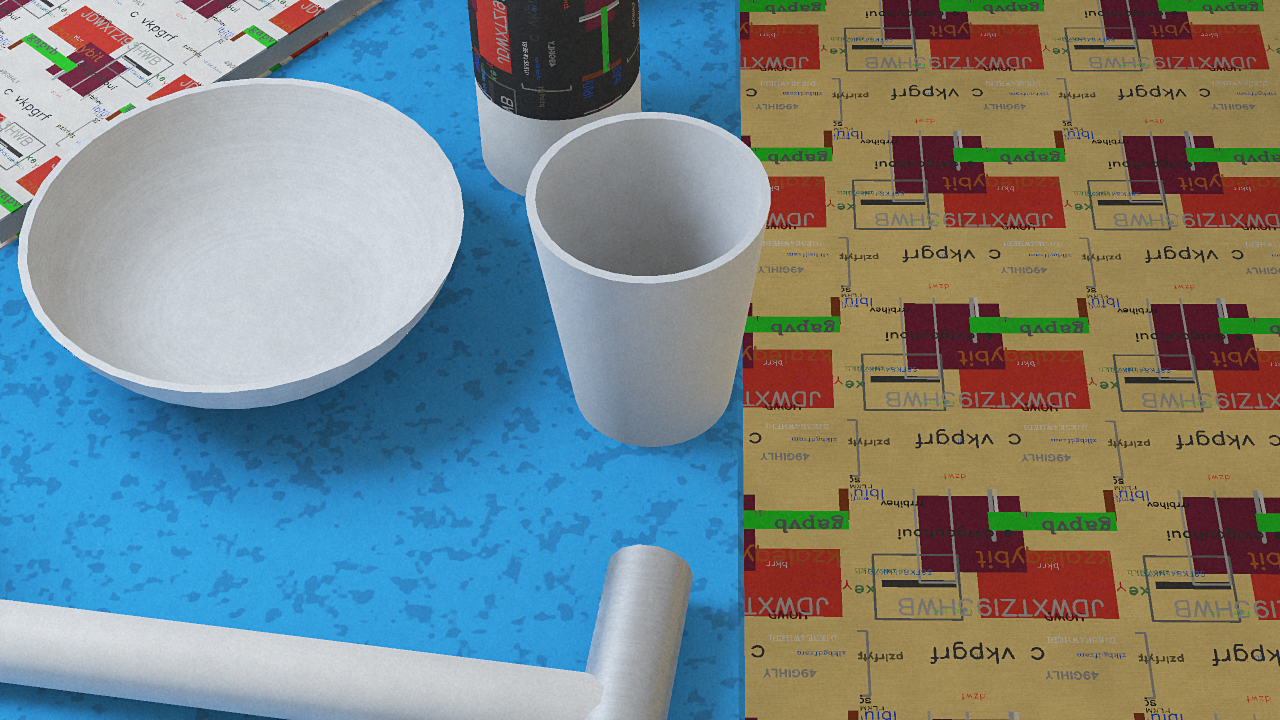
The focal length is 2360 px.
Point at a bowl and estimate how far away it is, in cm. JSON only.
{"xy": [242, 241], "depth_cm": 84.5}
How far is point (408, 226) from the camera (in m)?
0.828
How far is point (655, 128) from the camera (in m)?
0.759
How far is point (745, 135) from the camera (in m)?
1.787
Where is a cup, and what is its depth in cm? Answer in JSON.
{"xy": [650, 223], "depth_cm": 78.4}
